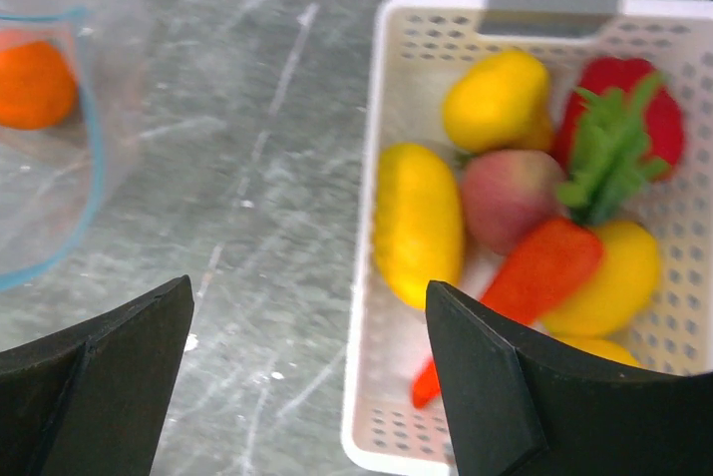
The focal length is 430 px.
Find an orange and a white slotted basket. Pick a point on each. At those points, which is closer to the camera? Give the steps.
Orange: pixel (14, 72), depth ≈ 30.2 cm
White slotted basket: pixel (677, 32), depth ≈ 26.4 cm
Compare the depths: 26.4 < 30.2
Closer: white slotted basket
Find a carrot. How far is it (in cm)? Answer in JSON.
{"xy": [551, 263], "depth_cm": 25.4}
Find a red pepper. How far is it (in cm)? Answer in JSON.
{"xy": [609, 72], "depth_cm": 28.8}
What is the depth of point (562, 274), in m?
0.25
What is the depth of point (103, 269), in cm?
37.0
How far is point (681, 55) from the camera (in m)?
0.28
